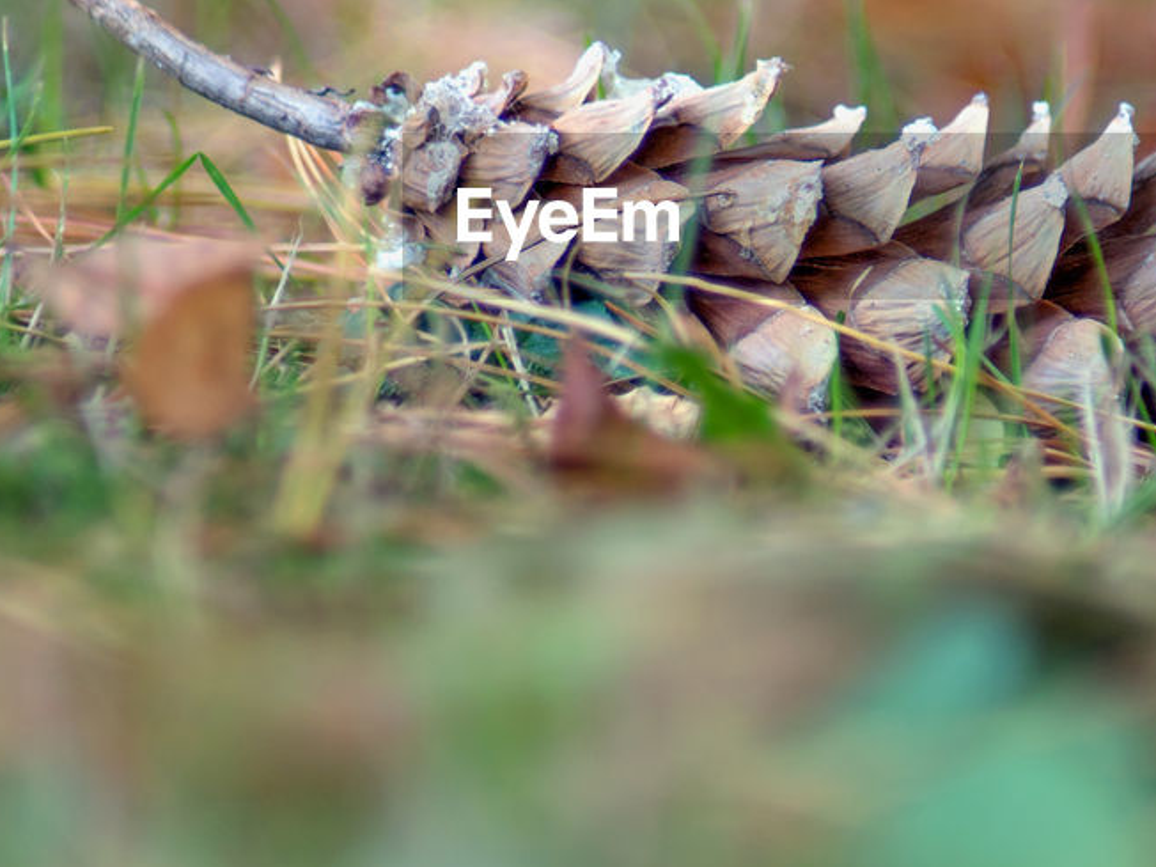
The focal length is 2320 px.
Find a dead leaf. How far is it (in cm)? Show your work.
Pixel: (167, 325)
Opposite edges: (85, 254), (254, 403)
Apparent size = sqrt((254 - 85)^2 + (403 - 254)^2) = 225 px
Real size: about 1.7 cm
Distance from the camera = focal length * real size / apparent size = 2320 * 1.7 / 225 = 17.5 cm
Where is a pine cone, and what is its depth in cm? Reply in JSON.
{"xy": [1068, 220], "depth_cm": 22.0}
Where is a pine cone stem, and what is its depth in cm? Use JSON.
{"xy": [217, 68], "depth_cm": 21.3}
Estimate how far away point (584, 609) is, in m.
0.148
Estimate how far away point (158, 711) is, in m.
0.147
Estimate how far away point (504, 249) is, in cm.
21.0
